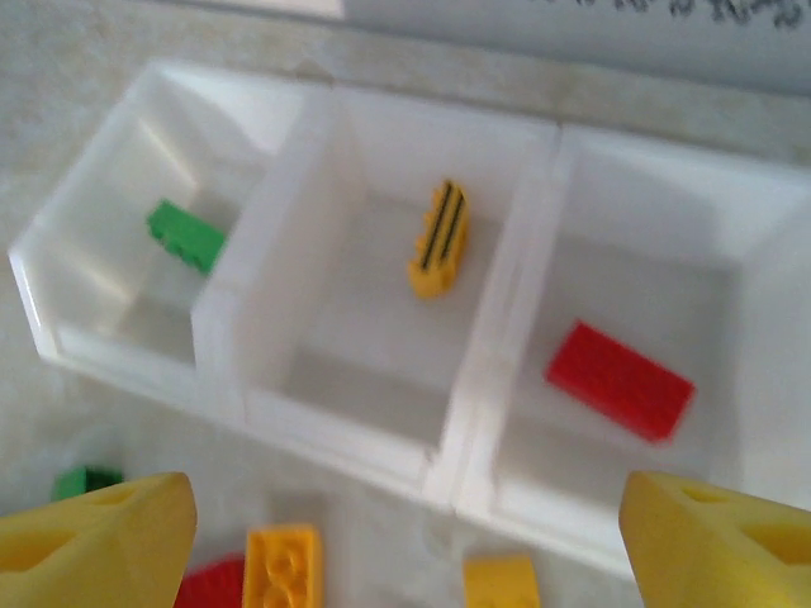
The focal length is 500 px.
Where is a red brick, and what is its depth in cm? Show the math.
Position in the image: (622, 380)
Opposite edges: (560, 350), (680, 417)
Size in the image = √((680 − 560)² + (417 − 350)²) = 137 px
Physical size ≈ 6.2 cm
Depth = focal length × physical size / size in the image = 500 × 6.2 / 137 = 22.6 cm
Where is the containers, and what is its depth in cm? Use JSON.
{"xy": [336, 437], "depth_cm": 22.7}
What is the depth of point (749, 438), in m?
0.227
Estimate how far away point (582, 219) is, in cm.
28.0
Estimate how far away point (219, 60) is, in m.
0.404
